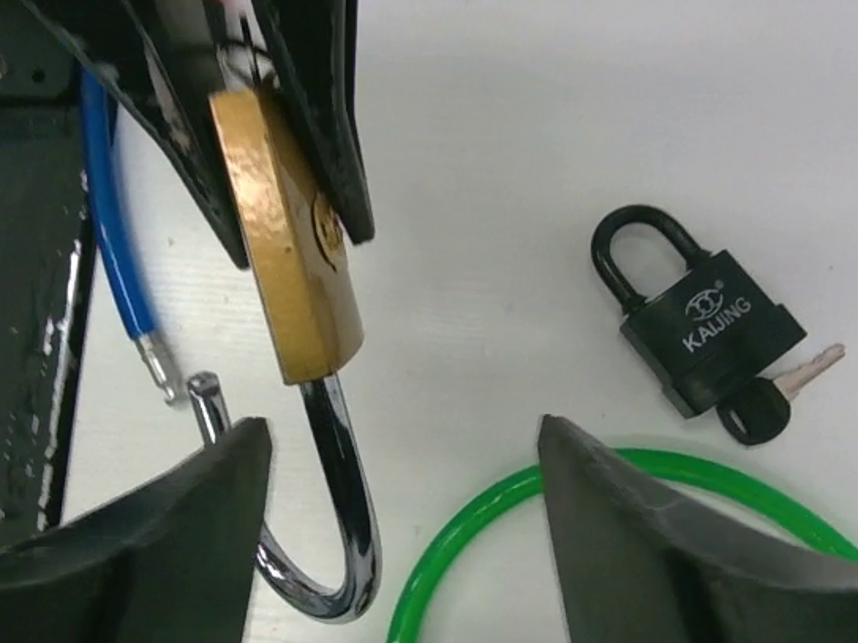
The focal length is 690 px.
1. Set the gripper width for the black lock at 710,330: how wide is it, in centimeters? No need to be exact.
Around 5 centimeters across.
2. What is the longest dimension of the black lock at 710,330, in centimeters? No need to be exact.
About 9 centimeters.
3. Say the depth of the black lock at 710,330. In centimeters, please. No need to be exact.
Close to 27 centimeters.
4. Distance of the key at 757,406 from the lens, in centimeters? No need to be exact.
Roughly 28 centimeters from the viewpoint.
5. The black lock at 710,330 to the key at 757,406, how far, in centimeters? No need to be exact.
They're about 4 centimeters apart.
